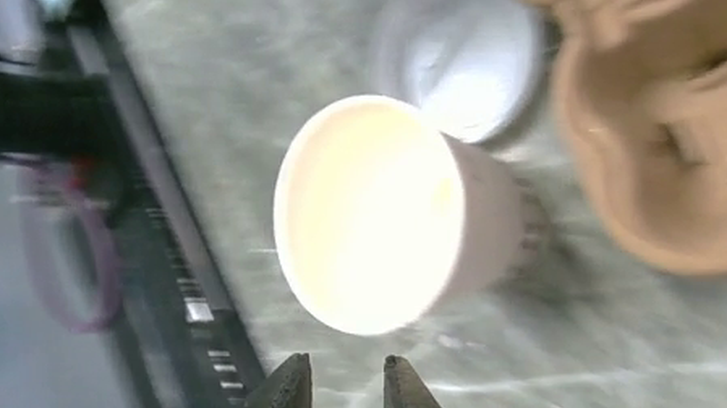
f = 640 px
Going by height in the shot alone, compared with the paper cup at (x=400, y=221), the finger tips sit lower.
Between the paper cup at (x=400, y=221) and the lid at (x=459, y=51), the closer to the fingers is the paper cup.
